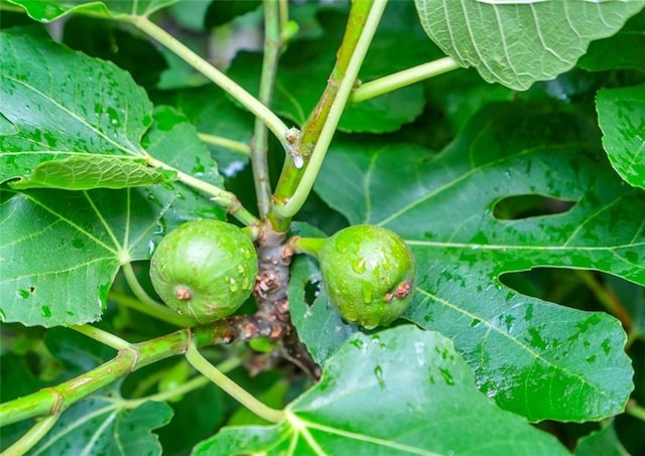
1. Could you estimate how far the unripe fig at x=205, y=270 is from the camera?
45.0 centimetres
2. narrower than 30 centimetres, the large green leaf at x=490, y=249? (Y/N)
Y
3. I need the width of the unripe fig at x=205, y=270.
4.1 centimetres
